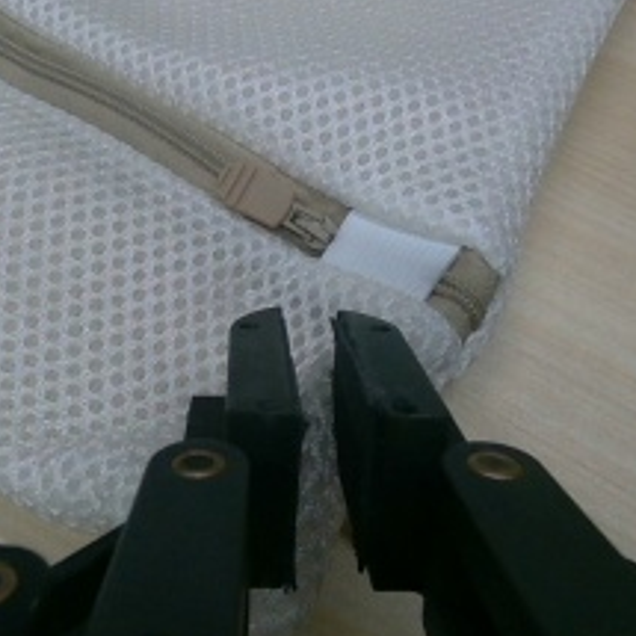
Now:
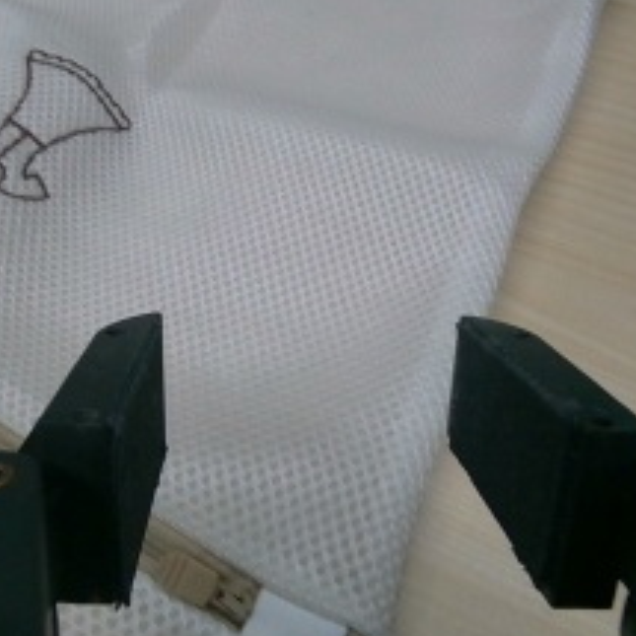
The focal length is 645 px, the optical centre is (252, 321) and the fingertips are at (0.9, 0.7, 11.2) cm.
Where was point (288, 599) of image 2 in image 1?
[382, 221]
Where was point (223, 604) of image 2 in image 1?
[298, 226]
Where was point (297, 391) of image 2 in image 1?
[401, 14]
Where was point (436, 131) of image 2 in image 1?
out of view
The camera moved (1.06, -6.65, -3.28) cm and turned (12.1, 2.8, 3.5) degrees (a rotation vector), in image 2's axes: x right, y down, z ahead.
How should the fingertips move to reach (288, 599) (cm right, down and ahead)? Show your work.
Match in image 1: (382, 221)
Lens distortion: small
Corrected for the turn = (382, 221) rotated by (-12.1, -2.8, -3.5) degrees = (346, 352)
Shift in y = 352 - 599 = -247 px
Pixels from centre = 352 - 321 = 31 px
Depth = (focal length · move down - pixels from centre · move ahead) / shift = (645 · (-6.65) - 31 · (-3.28)) / (-247) = (-4289.25 - (-101.68)) / (-247) = -4187.57 / (-247) = 17.0 cm
Right of the camera = (x - centre x) · depth / focal length = (288 - 252) · 17.0 / 645 = 0.9 cm
Down from the camera = (y - centre y) · depth / focal length = (599 - 321) · 17.0 / 645 = 7.3 cm
Offset = (right, down, depth) - fingertips = (0.9, 7.3, 17.0) - (0.9, 0.7, 11.2) = (0.0, 6.6, 5.8) cm
Would closing now pinch that exact spot? no
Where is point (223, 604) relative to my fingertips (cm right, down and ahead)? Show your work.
Match in image 1: (298, 226)
Lens distortion: small
Corrected for the turn = (298, 226) rotated by (-12.1, -2.8, -3.5) degrees = (264, 361)
Shift in y = 361 - 604 = -243 px
Pixels from centre = 361 - 321 = 40 px
Depth = (focal length · move down - pixels from centre · move ahead) / shift = (645 · (-6.65) - 40 · (-3.28)) / (-243) = (-4289.25 - (-131.2)) / (-243) = -4158.05 / (-243) = 17.1 cm
Right of the camera = (x - centre x) · depth / focal length = (223 - 252) · 17.1 / 645 = -0.8 cm
Down from the camera = (y - centre y) · depth / focal length = (604 - 321) · 17.1 / 645 = 7.5 cm
Offset = (right, down, depth) - fingertips = (-0.8, 7.5, 17.1) - (0.9, 0.7, 11.2) = (-1.7, 6.8, 5.9) cm
Would closing now pinch that exact spot? no
